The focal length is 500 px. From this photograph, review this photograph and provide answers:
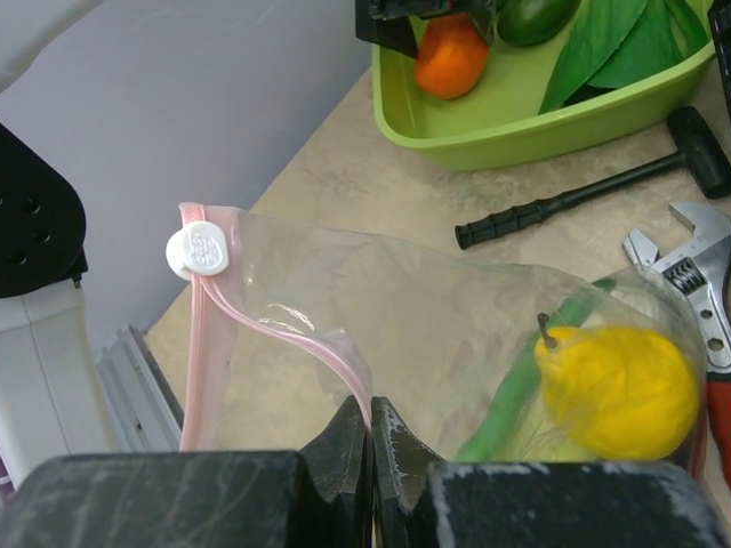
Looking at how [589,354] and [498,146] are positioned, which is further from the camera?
[498,146]

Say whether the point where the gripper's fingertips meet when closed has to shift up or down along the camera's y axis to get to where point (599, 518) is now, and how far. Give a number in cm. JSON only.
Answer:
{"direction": "up", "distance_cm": 2.2}

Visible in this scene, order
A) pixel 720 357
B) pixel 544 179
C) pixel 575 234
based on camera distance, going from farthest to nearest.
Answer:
pixel 544 179
pixel 575 234
pixel 720 357

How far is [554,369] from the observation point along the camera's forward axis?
0.285 meters

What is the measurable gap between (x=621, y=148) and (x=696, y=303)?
0.142m

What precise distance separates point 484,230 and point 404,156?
0.136 m

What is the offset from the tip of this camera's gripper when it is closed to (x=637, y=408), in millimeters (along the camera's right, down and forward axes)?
(142, 33, 109)

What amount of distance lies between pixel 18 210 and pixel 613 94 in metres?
0.352

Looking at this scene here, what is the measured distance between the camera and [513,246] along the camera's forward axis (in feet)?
1.358

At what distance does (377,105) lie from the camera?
0.441 m

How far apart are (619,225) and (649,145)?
0.237ft

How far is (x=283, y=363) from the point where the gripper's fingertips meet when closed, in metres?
0.358

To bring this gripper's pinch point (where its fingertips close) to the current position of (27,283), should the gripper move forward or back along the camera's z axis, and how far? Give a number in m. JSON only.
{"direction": "forward", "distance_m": 0.075}

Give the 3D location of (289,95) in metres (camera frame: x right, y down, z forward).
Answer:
(-0.089, -0.210, 0.586)

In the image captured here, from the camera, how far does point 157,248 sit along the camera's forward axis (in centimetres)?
59.2

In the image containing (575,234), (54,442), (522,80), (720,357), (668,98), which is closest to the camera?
(54,442)

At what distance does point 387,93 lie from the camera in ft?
1.494

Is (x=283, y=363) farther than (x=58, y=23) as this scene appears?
Yes

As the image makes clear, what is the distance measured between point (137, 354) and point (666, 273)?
1.821ft

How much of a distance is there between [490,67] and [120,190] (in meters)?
0.406

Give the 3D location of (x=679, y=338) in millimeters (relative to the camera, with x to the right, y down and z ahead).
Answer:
(200, 41, 309)

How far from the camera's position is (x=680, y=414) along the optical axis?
0.250 meters

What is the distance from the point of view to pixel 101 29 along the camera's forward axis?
44.7 centimetres

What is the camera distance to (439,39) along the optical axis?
455 millimetres

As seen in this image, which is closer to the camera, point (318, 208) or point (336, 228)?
point (336, 228)

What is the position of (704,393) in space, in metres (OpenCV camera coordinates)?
(0.212, 0.075, 0.302)

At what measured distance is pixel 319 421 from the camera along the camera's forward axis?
1.455 feet
